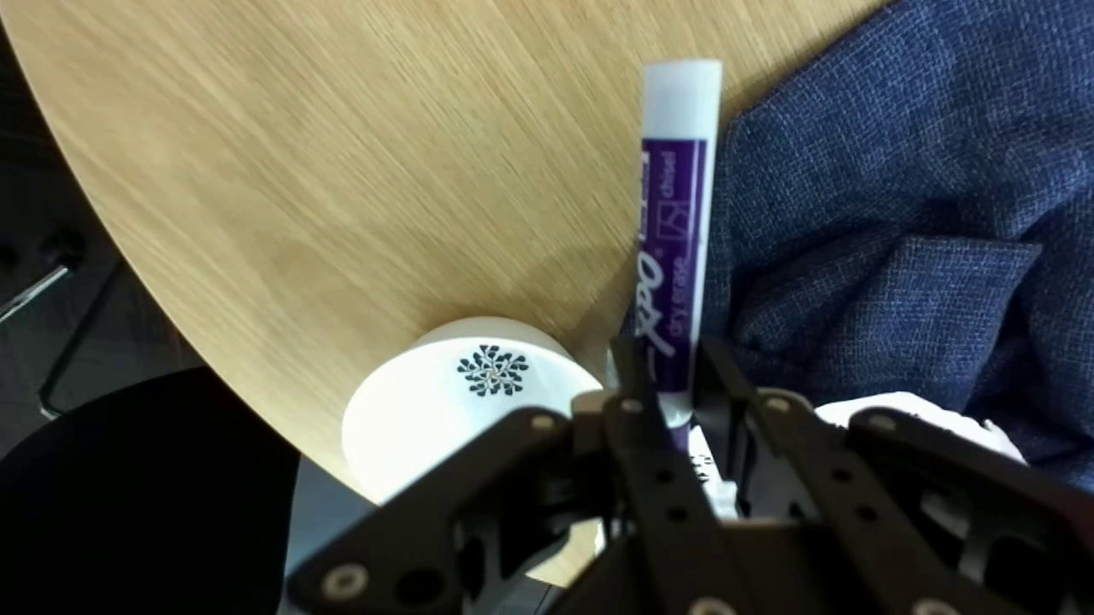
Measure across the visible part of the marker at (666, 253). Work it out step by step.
Actual span ≈ 1.6 cm
Opposite edges: (638, 252), (705, 255)
Apparent span = √((705 − 638)² + (255 − 252)²) = 67 px
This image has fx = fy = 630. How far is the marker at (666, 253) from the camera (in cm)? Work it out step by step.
Distance from the camera = focal length × actual span / apparent span = 630 × 1.6 / 67 = 15.0 cm
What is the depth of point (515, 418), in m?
0.121
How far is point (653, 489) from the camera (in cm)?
9.4
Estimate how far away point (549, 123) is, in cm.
29.0
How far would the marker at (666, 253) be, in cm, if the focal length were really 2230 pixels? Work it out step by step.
Distance from the camera = focal length × actual span / apparent span = 2230 × 1.6 / 67 = 53.3 cm
